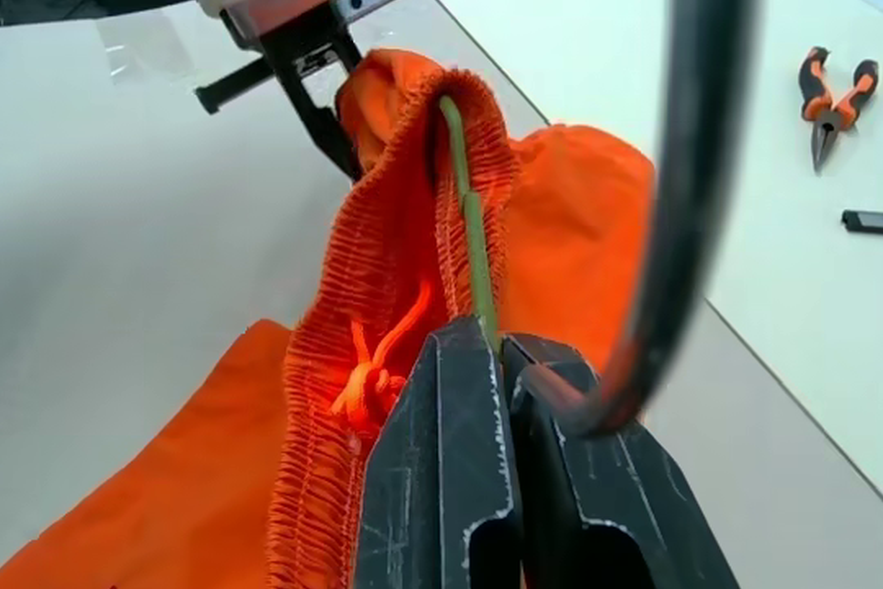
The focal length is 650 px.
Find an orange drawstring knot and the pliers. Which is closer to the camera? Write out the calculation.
Orange drawstring knot: pixel (365, 403), depth ≈ 14.5 cm
Pliers: pixel (829, 120), depth ≈ 47.0 cm
Comparison: 14.5 < 47.0
Closer: orange drawstring knot
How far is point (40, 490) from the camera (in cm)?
28.2
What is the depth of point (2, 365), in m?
0.321
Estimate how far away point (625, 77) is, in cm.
52.2
